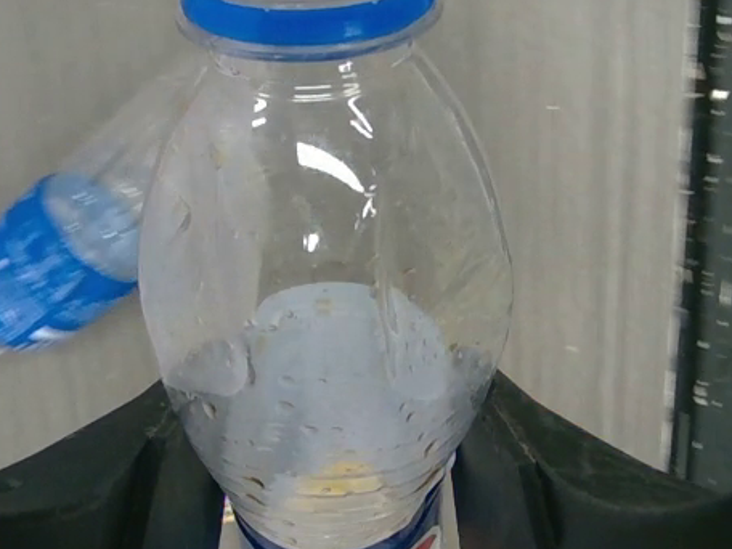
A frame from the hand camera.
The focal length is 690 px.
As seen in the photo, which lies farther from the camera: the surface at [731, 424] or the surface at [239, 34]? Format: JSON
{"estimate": "surface at [731, 424]"}
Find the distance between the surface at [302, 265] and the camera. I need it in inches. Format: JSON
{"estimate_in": 3.2}
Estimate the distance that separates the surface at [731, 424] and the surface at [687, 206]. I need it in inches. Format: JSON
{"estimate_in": 4.3}
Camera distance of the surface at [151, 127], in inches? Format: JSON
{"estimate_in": 12.6}
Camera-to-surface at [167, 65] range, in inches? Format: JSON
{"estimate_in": 13.1}
